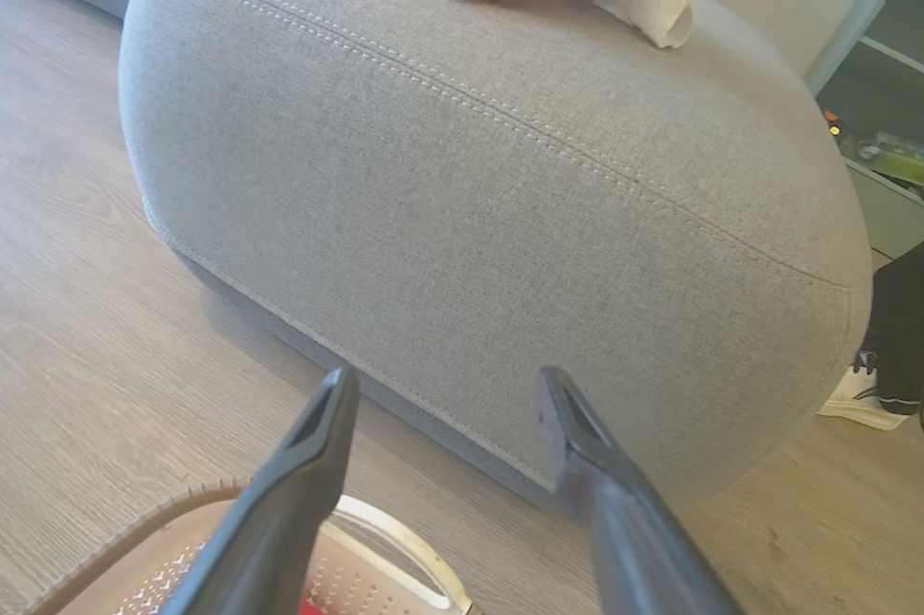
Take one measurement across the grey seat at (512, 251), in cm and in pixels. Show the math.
Actual size ≈ 54.3 cm
Edge pixels: (174, 251), (870, 251)
Size in the image = 870 − 174 = 696 px
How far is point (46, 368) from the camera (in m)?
0.434
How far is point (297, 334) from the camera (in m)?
0.441
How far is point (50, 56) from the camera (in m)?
0.797
